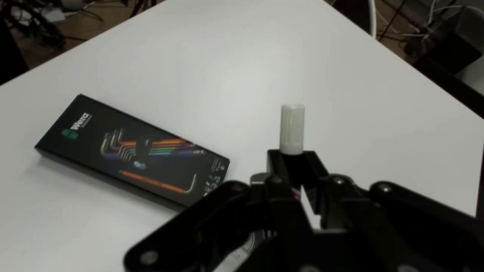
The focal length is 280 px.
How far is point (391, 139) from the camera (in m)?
0.62
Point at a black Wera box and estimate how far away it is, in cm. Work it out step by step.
Position in the image: (159, 165)
Endpoints: (119, 186), (146, 123)
Size in pixels = √((146 - 119)² + (186 - 123)²) = 69 px
True size ≈ 9.9 cm
Depth = focal length × true size / size in pixels = 280 × 9.9 / 69 = 40.2 cm
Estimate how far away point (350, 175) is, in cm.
53.7
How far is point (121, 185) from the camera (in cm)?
37.9
